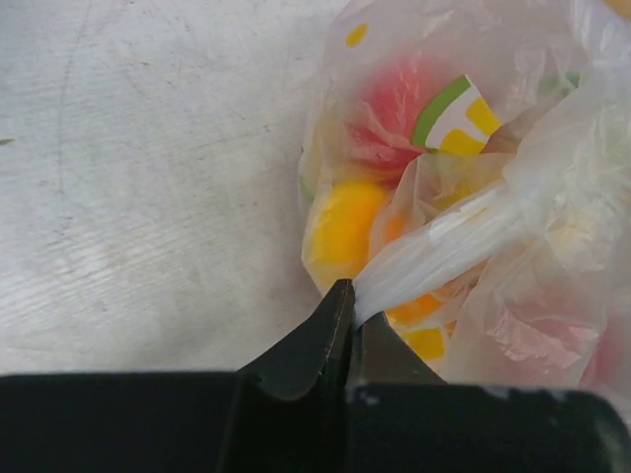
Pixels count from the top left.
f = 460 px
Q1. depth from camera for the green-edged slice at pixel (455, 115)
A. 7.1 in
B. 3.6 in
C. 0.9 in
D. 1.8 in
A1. A

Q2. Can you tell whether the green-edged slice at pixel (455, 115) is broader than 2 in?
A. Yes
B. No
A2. B

